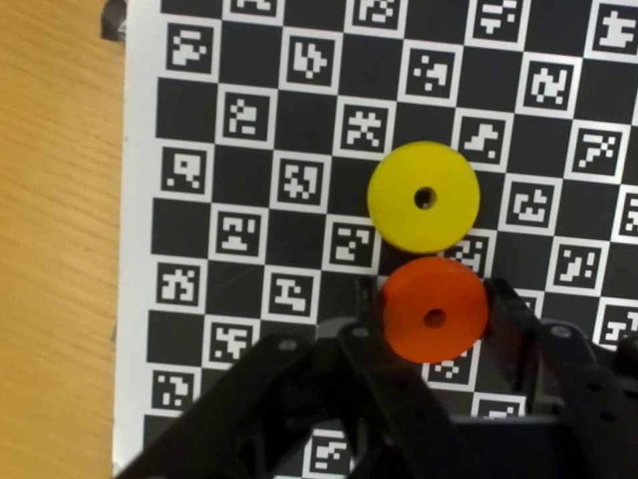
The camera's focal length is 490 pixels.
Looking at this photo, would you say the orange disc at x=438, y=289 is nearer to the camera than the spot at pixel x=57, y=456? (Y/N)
Y
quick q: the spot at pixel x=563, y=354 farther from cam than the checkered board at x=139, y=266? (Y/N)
N
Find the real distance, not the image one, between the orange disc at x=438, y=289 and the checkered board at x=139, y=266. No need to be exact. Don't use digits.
ten centimetres
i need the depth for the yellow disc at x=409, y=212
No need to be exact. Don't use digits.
sixteen centimetres
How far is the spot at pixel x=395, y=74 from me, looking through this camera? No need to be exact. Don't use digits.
sixteen centimetres
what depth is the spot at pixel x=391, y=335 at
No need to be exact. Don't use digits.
sixteen centimetres
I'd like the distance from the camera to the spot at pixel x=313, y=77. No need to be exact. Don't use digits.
sixteen centimetres
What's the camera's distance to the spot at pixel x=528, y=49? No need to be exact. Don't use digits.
sixteen centimetres
